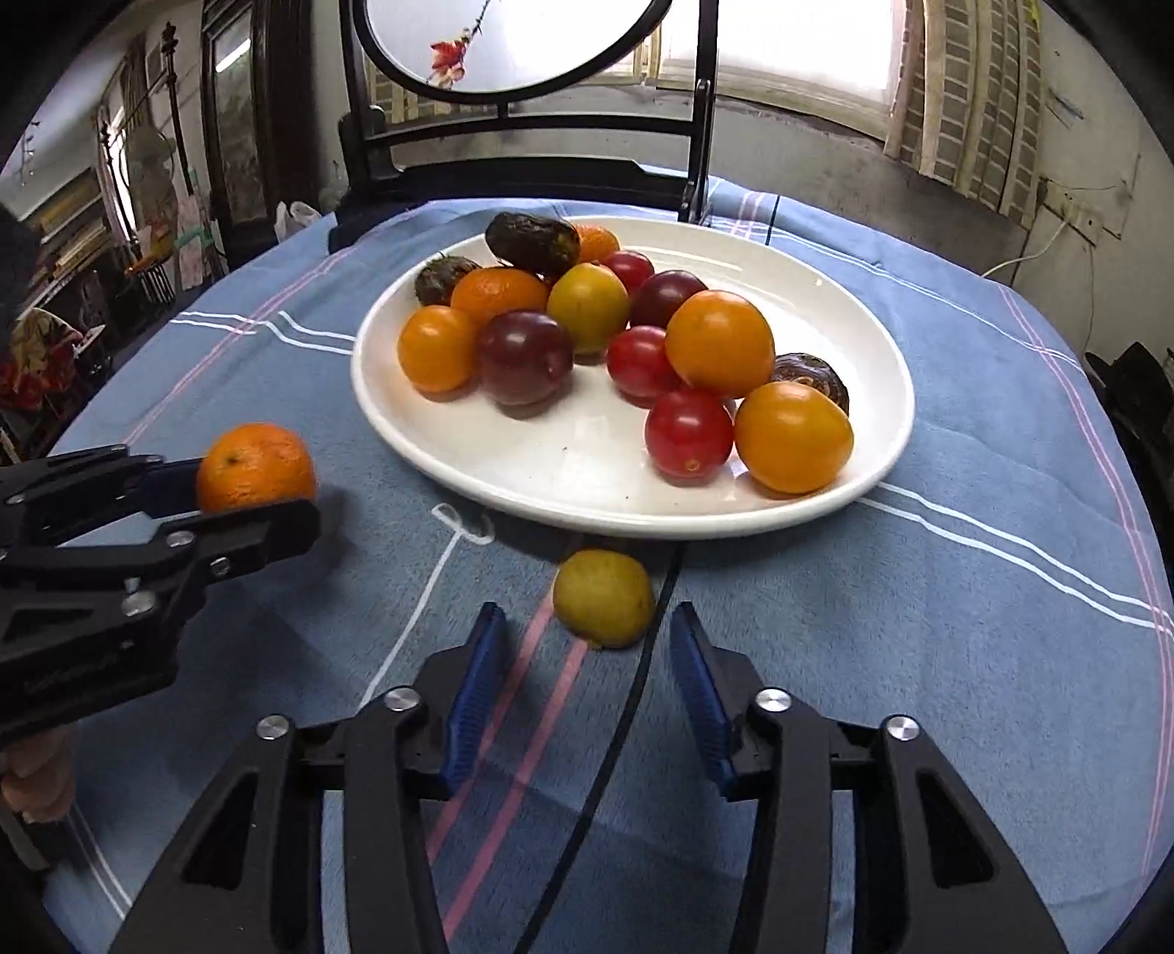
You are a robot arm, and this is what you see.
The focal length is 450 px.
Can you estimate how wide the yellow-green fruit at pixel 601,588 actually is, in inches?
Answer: ~1 in
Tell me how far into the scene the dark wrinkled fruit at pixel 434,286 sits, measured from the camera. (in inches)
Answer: ~8 in
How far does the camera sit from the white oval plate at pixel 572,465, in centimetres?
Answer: ~16 cm
